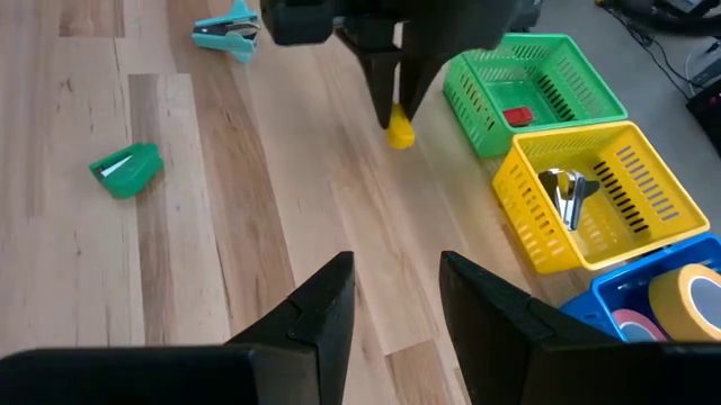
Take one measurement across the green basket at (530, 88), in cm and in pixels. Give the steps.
Real size ≈ 15.1 cm
Opposite edges: (453, 109), (593, 68)
Size in pixels = √((593 - 453)² + (109 - 68)²) = 146 px
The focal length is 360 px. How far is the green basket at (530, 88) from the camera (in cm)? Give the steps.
Depth = focal length · real size / size in pixels = 360 · 15.1 / 146 = 37.2 cm
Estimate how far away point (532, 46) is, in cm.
37.3
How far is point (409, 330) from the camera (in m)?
0.245
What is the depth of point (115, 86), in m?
0.270
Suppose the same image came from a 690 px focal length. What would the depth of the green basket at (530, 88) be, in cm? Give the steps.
Depth = focal length · real size / size in pixels = 690 · 15.1 / 146 = 71.4 cm
